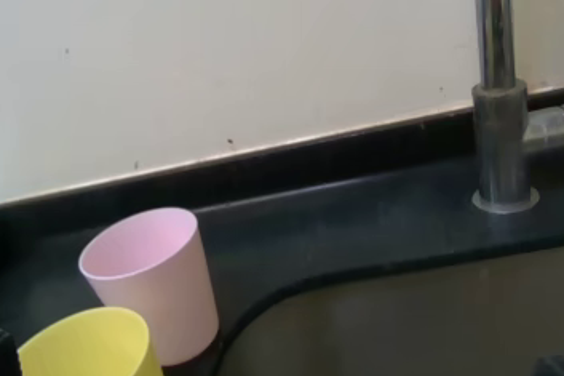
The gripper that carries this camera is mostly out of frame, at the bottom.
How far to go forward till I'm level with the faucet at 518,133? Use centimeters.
27 cm
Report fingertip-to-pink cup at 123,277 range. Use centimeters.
21 cm
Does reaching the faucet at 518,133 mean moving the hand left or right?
Right
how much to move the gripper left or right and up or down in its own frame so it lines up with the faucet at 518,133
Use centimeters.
17 cm right, then 6 cm down
